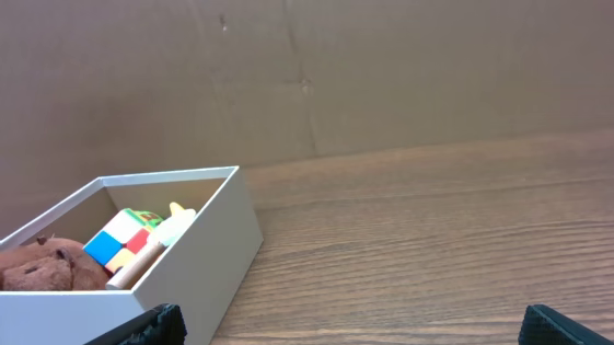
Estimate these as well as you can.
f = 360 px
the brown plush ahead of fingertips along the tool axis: 16.9 centimeters
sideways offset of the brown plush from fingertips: Left by 24.9 centimeters
